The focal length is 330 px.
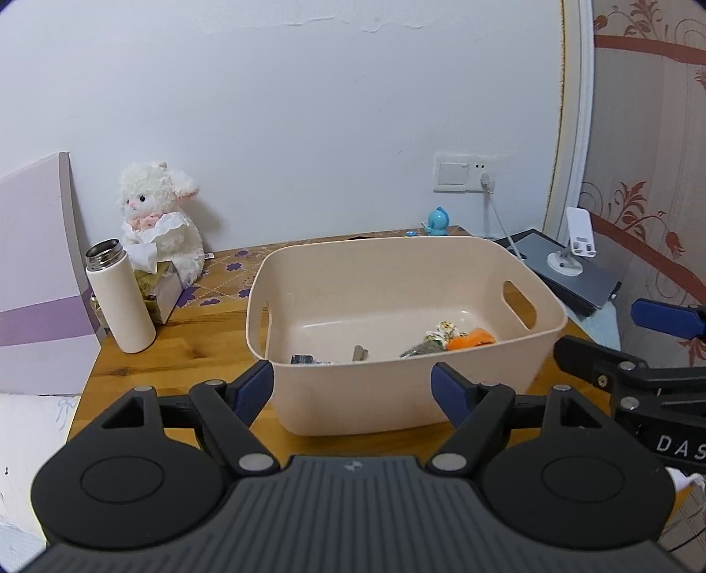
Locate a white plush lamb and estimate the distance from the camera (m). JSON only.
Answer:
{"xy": [161, 221], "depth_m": 0.478}

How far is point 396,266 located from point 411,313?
0.076 metres

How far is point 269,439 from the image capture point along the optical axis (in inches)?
11.81

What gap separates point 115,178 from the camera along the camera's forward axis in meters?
0.510

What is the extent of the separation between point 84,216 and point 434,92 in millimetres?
801

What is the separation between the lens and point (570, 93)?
0.645 metres

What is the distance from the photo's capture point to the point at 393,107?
602 mm

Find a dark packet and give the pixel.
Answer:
(422,349)

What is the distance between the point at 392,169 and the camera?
67.6 centimetres

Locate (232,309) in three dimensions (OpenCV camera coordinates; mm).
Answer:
(-189, 33, 486)

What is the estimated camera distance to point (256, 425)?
1.030 ft

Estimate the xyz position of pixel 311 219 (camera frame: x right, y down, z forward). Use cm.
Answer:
(-9.1, -14.6, 68.8)

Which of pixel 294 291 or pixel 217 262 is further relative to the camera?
pixel 217 262

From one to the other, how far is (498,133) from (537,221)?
1.036 feet

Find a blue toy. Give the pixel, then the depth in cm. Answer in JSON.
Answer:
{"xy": [438, 221], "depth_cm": 67.3}

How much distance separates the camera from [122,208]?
1.522 ft

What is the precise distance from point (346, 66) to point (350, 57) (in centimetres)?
2.2

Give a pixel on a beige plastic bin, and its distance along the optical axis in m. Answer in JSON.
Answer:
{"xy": [397, 392], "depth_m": 0.252}

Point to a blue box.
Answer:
[305, 359]

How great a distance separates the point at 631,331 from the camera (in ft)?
2.129

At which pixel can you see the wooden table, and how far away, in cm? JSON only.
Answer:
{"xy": [185, 353], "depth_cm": 40.0}

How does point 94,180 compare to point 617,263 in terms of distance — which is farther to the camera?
point 617,263

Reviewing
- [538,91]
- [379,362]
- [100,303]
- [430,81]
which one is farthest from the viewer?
[538,91]
